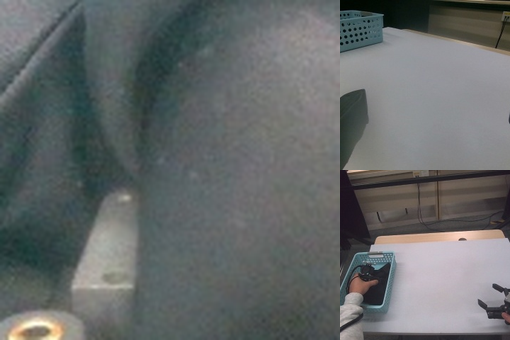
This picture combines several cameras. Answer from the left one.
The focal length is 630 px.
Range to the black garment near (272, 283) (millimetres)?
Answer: roughly 69 mm
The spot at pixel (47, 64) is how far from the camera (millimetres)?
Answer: roughly 115 mm
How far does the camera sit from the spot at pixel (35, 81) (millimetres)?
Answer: roughly 115 mm
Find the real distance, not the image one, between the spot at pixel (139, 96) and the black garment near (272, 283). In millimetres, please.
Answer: roughly 43 mm
